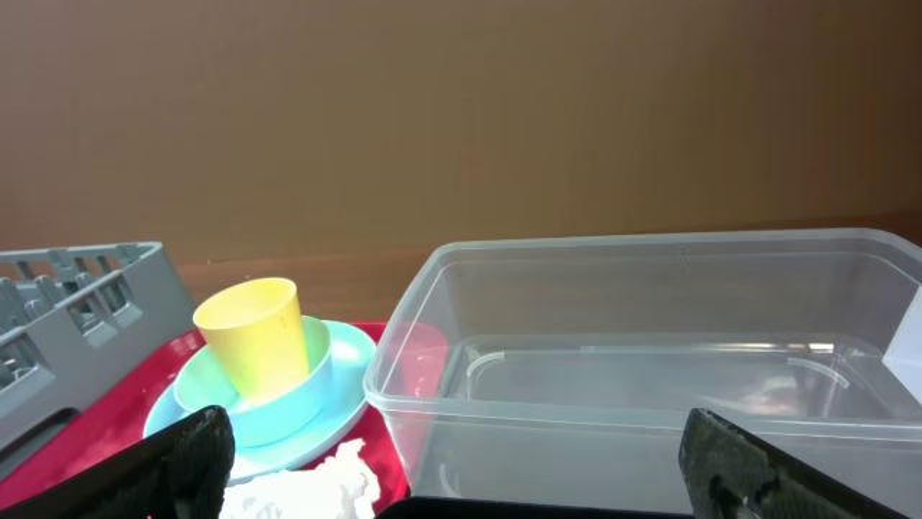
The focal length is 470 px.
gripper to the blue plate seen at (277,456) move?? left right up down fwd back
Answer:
0.125 m left, 0.186 m down and 0.162 m forward from the fingertips.
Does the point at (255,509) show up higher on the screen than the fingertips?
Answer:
No.
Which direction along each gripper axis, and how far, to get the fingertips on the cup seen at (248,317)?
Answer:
The fingertips will meet the cup seen at (248,317) after a gripper-frame move of 0.163 m left, 0.121 m down and 0.236 m forward.
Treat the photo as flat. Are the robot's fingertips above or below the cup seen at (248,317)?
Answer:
In the photo, the robot's fingertips are below the cup seen at (248,317).
